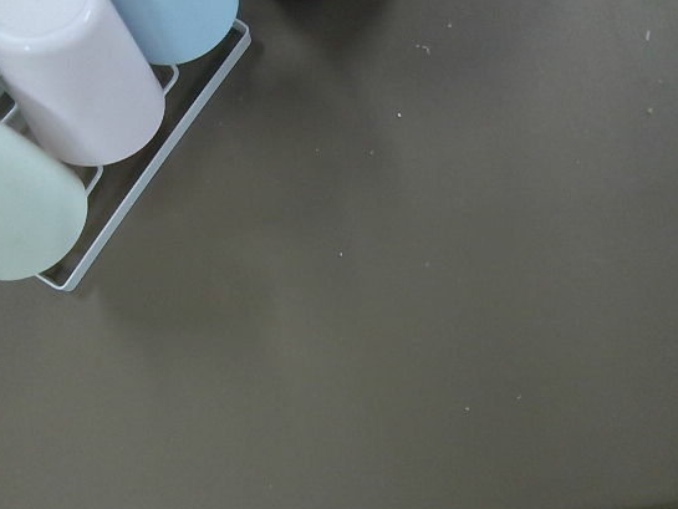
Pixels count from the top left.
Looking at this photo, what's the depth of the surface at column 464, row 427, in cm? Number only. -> 38.1
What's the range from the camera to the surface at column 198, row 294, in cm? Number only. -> 38.9
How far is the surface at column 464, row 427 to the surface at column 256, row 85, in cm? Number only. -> 27.7
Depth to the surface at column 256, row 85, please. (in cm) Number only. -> 41.6
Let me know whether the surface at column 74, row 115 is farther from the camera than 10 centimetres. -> Yep
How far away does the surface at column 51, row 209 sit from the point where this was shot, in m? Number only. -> 0.285
